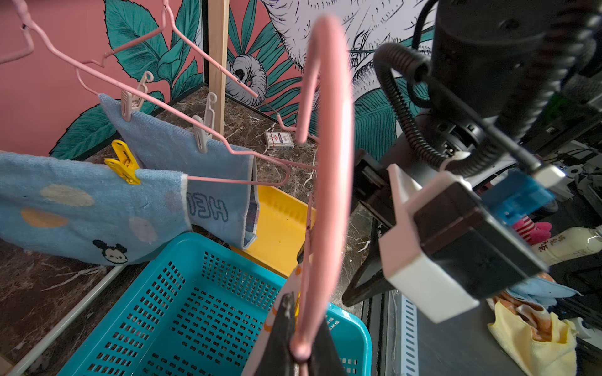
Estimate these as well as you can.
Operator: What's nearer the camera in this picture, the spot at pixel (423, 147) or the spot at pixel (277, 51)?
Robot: The spot at pixel (423, 147)
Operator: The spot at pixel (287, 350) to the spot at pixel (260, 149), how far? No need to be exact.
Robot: Approx. 24 inches
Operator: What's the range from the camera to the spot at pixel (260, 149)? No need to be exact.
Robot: Approx. 26 inches
